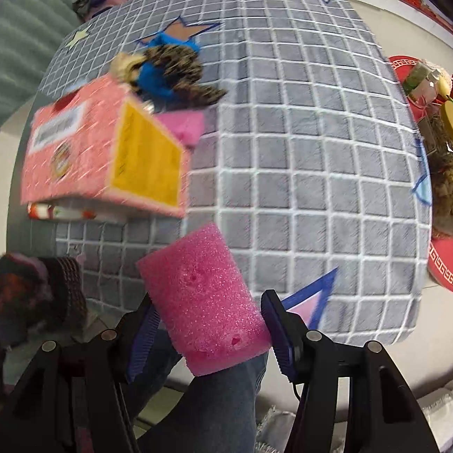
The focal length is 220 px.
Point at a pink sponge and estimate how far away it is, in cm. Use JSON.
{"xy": [185, 125], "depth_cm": 19.9}
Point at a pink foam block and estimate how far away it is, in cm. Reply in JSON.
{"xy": [206, 300], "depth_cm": 9.3}
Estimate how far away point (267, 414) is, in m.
0.57
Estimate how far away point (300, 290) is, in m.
0.20
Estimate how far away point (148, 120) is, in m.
0.14
